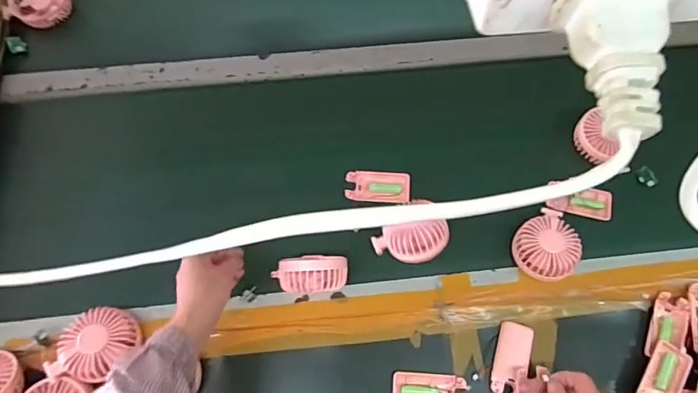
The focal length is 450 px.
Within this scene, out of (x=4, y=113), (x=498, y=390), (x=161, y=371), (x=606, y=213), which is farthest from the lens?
(x=4, y=113)

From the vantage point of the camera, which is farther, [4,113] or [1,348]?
[4,113]

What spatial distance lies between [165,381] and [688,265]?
67.9 centimetres

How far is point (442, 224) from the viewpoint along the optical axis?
0.60 m

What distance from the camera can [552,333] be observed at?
62.7 cm

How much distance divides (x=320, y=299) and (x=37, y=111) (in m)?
0.57

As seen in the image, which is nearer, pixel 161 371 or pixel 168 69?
pixel 161 371

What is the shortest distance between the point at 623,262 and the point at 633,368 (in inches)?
5.60

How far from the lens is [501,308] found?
636 mm

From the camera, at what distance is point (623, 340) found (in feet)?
2.06

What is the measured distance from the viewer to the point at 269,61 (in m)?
0.78

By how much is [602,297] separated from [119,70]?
0.85 meters

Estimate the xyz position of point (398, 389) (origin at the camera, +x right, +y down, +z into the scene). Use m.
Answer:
(0.066, 0.252, 0.596)

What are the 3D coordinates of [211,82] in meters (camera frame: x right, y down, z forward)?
(-0.231, -0.193, 0.781)

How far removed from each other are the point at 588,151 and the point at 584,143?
1.3cm

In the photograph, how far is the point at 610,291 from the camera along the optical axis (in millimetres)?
627

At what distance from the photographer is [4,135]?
771 mm

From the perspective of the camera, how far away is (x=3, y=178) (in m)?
0.75

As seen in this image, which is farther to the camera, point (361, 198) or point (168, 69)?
point (168, 69)

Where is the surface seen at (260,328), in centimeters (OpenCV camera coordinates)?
(-12.1, 18.4, 64.6)

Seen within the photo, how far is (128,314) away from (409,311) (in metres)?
0.38

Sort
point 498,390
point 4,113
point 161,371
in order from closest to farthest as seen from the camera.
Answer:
1. point 161,371
2. point 498,390
3. point 4,113

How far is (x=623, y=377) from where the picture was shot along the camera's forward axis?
607mm
